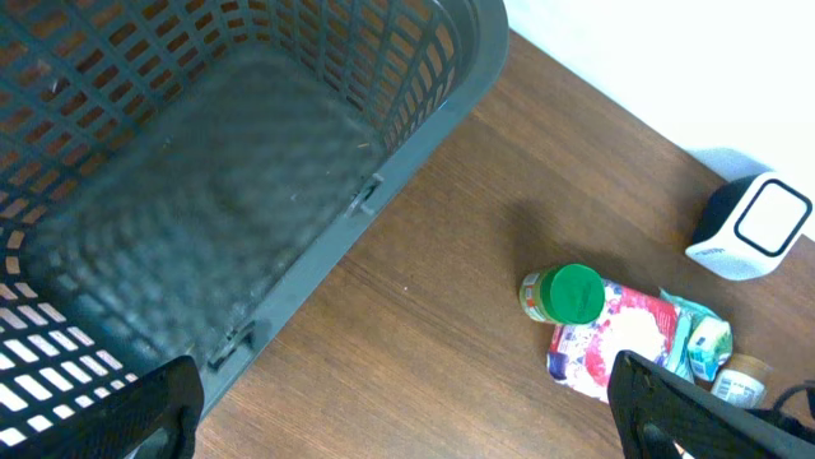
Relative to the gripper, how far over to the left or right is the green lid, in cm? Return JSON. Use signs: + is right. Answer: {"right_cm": 17.9}
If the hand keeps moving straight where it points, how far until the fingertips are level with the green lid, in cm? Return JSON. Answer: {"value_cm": 30.4}
